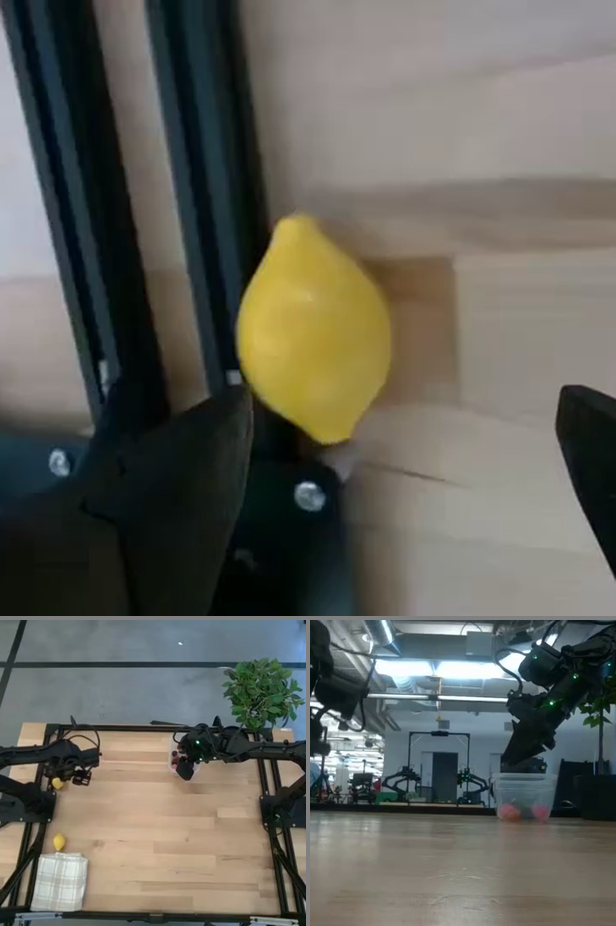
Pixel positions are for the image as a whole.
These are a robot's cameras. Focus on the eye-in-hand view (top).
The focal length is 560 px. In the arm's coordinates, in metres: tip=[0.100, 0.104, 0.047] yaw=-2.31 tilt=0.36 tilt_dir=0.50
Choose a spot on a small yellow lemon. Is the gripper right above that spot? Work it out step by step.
Small yellow lemon: at (313, 329)
Going straight down, the gripper lands at: (444, 330)
Offset right in the picture: about -0.032 m
Offset up in the picture: about 0.004 m
Picture right, in the arm's axes = (cos(yaw), sin(yaw)) = (cos(-2.31), sin(-2.31)) = (-0.674, -0.739)
Picture up, in the arm's axes = (-sin(yaw), cos(yaw)) = (0.739, -0.674)
Move = offset right * picture right + offset up * picture up = -0.032 * (-0.674, -0.739) + 0.004 * (0.739, -0.674) = (0.025, 0.021) m
New position = tip + move = (0.100, 0.104) + (0.025, 0.021) = (0.125, 0.125) m
Distance to move = sqrt(0.025^2 + 0.021^2) = 0.033 m
Lined up (within 0.02 m)? 0.033 >= 0.02, so no
